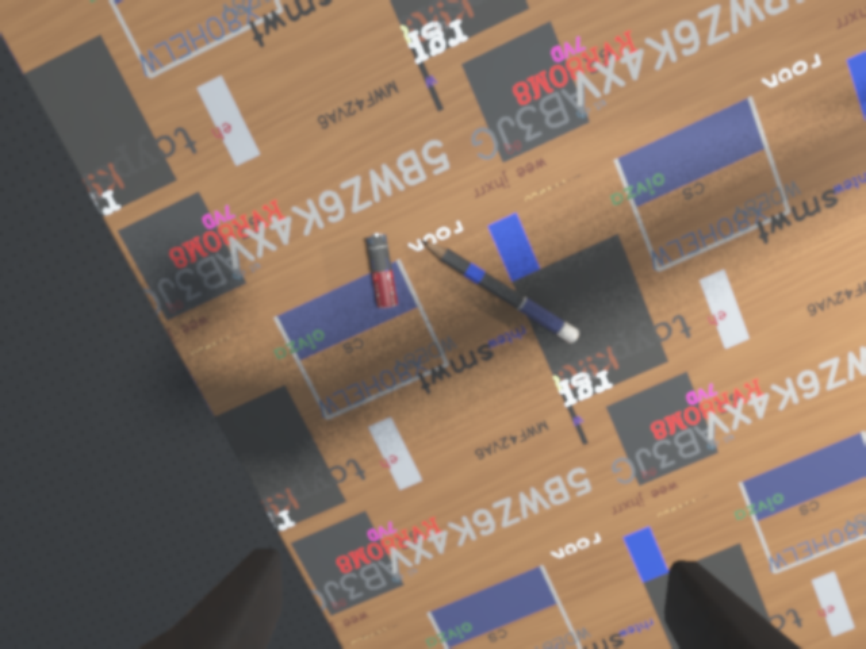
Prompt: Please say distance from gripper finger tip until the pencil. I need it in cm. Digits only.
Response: 29.7

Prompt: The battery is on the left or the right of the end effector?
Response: left

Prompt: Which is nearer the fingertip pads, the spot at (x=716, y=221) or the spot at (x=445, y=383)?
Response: spot at (x=445, y=383)

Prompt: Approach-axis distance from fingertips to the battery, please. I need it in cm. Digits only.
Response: 28.8

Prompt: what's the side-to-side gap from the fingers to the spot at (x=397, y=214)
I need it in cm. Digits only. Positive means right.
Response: -3.7

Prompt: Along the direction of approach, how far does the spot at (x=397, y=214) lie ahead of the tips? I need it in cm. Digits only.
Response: 30.3

